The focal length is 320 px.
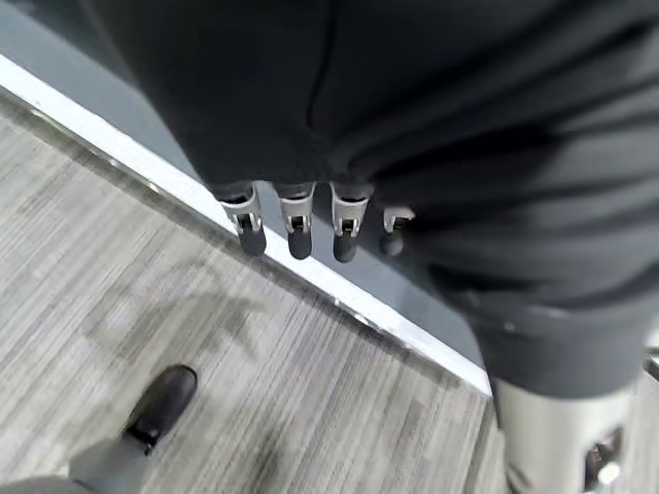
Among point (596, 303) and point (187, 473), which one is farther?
point (187, 473)

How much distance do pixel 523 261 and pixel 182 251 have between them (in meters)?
0.610

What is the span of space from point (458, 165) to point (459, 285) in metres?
0.028

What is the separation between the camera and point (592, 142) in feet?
0.164

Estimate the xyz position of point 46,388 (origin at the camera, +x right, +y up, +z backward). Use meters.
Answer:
(-0.449, -0.191, -0.497)

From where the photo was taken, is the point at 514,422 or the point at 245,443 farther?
the point at 245,443

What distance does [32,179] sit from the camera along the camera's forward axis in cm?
51.4

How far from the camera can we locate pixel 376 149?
0.069 metres

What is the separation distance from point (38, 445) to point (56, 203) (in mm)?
377

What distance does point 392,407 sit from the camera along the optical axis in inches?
28.14

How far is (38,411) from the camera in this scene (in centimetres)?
49.0

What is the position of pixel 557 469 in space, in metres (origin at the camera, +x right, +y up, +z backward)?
(0.074, -0.069, -0.109)

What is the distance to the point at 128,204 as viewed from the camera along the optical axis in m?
0.559

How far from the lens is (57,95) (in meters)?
0.529

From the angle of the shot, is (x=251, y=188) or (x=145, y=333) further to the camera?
(x=145, y=333)

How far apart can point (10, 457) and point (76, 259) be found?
308 mm

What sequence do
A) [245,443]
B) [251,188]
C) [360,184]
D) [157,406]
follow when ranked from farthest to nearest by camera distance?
[245,443], [157,406], [251,188], [360,184]

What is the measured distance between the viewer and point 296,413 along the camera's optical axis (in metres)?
0.633

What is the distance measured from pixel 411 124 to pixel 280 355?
2.030 feet

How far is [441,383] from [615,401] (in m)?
0.754

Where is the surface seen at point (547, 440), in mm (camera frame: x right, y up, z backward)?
(63, -53, -98)

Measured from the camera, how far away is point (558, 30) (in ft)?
0.141

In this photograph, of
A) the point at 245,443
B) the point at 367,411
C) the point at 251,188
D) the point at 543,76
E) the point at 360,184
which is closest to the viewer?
the point at 543,76
